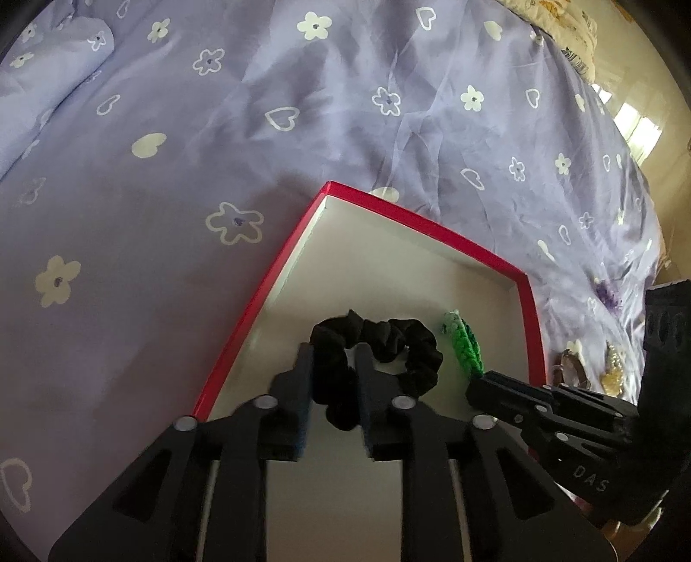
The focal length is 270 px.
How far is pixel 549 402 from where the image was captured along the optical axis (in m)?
0.10

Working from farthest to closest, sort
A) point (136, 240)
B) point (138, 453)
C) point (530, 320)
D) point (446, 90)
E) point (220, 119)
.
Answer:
point (446, 90) > point (220, 119) > point (530, 320) > point (136, 240) > point (138, 453)

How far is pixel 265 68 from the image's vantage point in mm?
233

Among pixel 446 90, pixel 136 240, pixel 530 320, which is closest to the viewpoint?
pixel 136 240

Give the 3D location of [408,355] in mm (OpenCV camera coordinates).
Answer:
(44, 41, 149)

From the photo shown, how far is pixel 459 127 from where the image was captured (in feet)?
1.00

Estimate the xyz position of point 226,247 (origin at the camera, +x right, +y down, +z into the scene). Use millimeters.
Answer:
(-70, -25, 165)

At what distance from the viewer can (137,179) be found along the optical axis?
0.17 metres

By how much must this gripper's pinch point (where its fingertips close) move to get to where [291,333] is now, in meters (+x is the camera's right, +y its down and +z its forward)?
(-0.025, -0.006, 0.024)

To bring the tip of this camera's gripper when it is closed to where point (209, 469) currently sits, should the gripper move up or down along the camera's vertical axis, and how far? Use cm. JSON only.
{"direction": "down", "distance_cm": 2.0}

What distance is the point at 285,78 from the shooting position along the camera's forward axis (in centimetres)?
24.0

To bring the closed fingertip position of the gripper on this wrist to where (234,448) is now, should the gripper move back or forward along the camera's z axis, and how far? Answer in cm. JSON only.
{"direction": "back", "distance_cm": 7.3}

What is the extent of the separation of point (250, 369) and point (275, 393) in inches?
2.25

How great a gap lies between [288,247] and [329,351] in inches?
2.77

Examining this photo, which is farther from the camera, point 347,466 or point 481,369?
point 481,369

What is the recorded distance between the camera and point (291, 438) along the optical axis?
0.221 feet

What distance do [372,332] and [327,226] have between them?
10.1 centimetres

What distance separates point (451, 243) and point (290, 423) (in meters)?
0.20

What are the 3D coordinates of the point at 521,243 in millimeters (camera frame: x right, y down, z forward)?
(230, -51, 265)

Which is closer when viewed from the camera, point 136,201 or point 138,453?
point 138,453

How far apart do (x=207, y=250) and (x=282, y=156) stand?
0.13m

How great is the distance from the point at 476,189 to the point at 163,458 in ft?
1.19

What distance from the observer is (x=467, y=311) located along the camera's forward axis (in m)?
0.20

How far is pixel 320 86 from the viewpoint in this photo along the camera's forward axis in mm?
246

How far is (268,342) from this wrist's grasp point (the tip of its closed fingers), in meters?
0.04

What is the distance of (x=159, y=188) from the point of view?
0.17 metres
